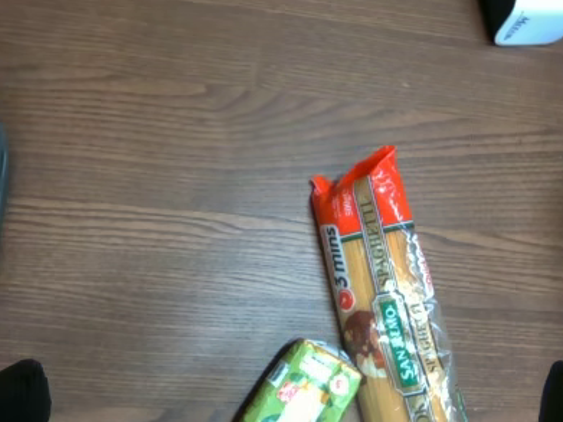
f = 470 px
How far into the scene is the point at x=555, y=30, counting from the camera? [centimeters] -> ~48.6 centimeters
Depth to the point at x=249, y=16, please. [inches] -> ~18.2 inches
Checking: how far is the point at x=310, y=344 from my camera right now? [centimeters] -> ~36.3 centimeters
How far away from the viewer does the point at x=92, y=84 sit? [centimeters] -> ~41.9 centimeters
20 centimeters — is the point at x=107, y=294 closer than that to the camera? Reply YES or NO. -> NO
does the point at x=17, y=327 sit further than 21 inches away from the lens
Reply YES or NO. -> NO
